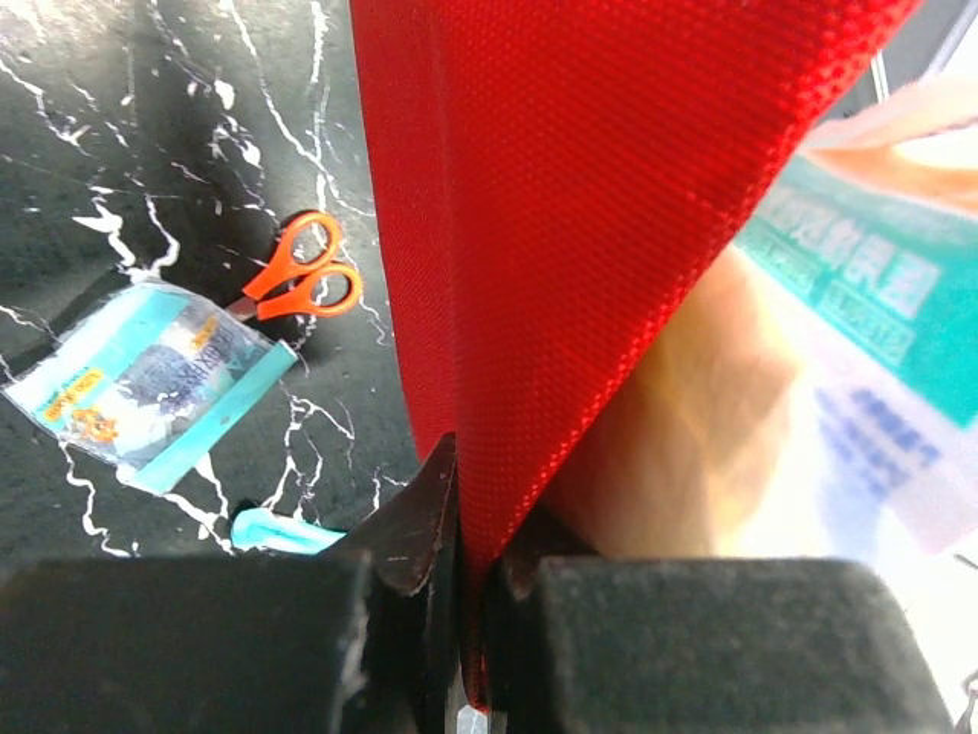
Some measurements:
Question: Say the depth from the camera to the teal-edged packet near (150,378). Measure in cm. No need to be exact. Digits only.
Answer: 22

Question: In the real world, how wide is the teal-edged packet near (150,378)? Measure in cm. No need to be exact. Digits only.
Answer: 7

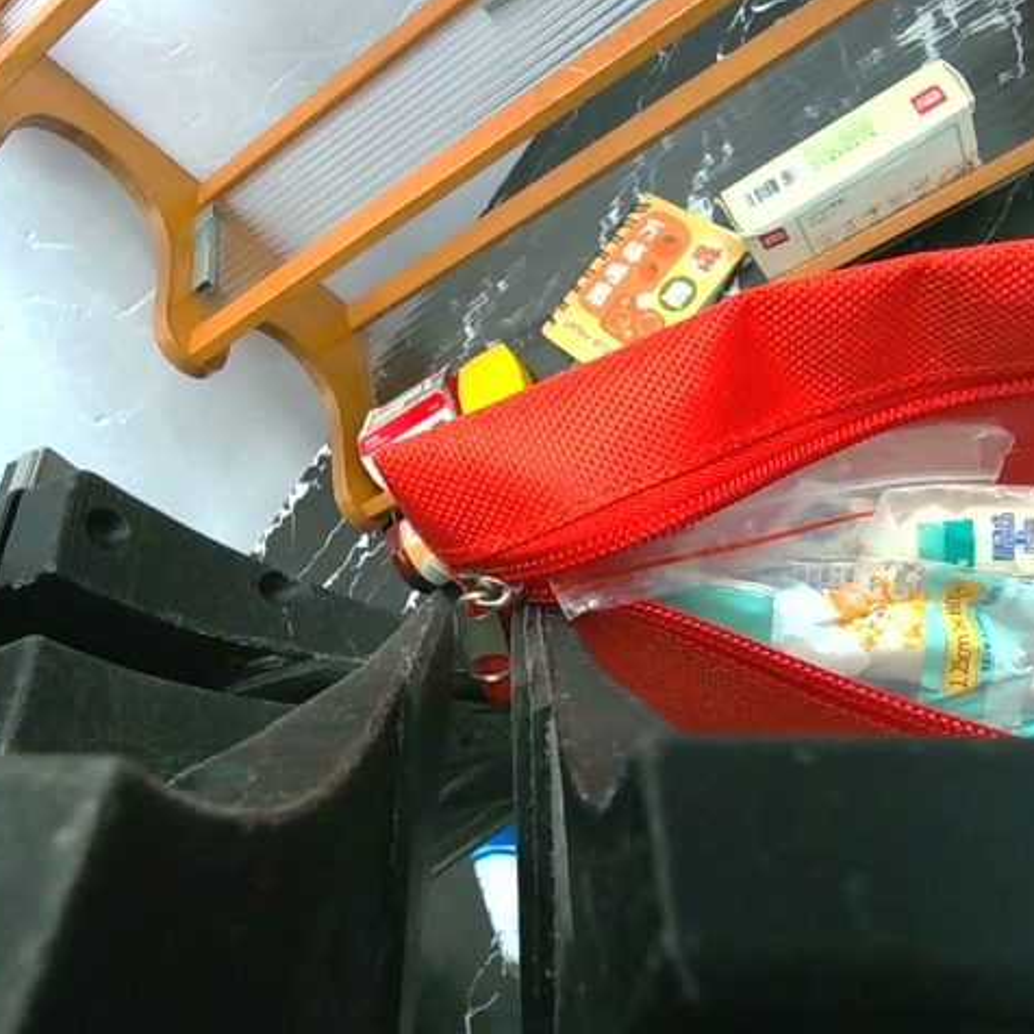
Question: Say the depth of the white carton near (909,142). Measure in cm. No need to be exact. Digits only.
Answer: 38

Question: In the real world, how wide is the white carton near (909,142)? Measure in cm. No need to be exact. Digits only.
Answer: 5

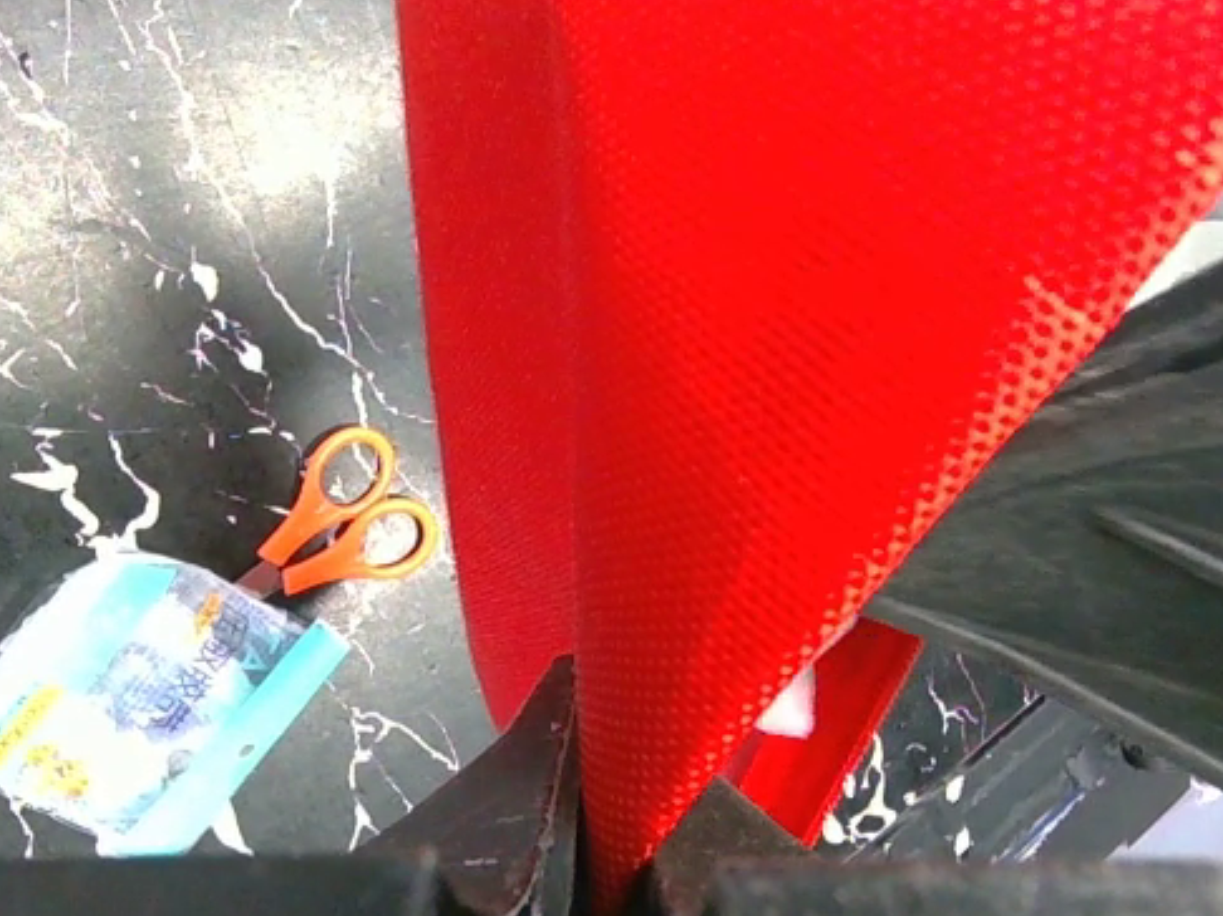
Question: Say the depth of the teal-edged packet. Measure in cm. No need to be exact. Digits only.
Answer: 25

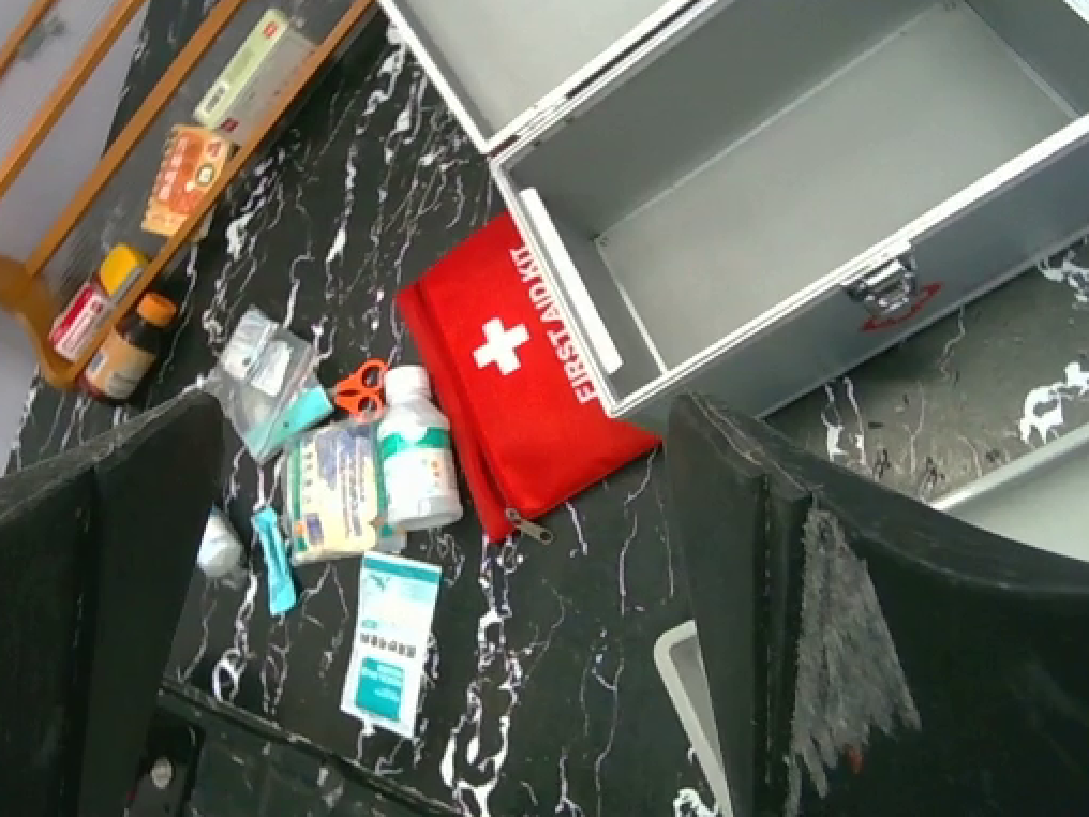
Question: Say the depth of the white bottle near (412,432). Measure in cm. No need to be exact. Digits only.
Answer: 52

